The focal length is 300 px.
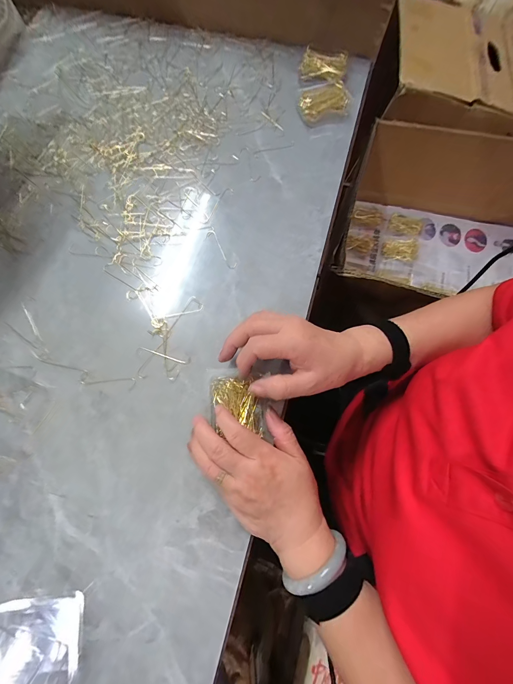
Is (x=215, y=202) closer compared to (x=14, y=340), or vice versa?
(x=14, y=340)

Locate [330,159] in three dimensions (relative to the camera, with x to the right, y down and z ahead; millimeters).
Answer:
(106, -261, 429)

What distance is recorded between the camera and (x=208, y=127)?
0.452m

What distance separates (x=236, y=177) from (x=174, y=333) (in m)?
0.242

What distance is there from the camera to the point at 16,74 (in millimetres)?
494

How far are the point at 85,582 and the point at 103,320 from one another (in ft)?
0.869

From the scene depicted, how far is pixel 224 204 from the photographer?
0.412 m

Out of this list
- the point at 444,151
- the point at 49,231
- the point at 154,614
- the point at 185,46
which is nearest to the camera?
the point at 154,614

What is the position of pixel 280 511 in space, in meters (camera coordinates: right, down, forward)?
(0.022, 0.153, 0.269)

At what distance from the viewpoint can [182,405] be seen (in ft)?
1.077

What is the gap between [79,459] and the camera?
12.39 inches

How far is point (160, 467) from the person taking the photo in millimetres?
309

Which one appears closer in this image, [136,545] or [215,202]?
[136,545]

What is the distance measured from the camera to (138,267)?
37.9cm

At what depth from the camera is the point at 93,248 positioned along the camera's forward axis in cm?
38.7

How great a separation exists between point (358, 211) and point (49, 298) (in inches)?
25.53

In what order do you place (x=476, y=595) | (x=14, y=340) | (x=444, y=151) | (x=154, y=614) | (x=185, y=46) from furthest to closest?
(x=444, y=151) → (x=185, y=46) → (x=14, y=340) → (x=154, y=614) → (x=476, y=595)

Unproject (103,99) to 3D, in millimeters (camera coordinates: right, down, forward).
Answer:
(-242, -383, 472)

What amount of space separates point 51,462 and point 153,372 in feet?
0.452

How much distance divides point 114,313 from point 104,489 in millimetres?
194

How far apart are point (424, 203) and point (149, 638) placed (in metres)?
0.870

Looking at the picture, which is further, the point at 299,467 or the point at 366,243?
the point at 366,243

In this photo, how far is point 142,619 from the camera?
0.901 feet
